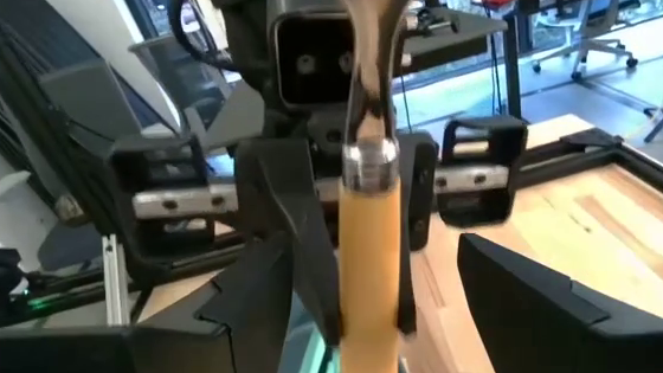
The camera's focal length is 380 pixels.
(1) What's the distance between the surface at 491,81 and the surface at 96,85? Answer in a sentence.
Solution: The distance separating the surface at 491,81 and the surface at 96,85 is roughly 8.6 feet.
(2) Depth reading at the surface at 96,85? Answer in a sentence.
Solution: The photo places the surface at 96,85 at a depth of 5.4 feet.
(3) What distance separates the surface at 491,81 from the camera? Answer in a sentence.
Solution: The photo places the surface at 491,81 at a depth of 9.7 feet.
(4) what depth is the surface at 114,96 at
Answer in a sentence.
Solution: From where the picture was taken, the surface at 114,96 is about 5.5 feet away.
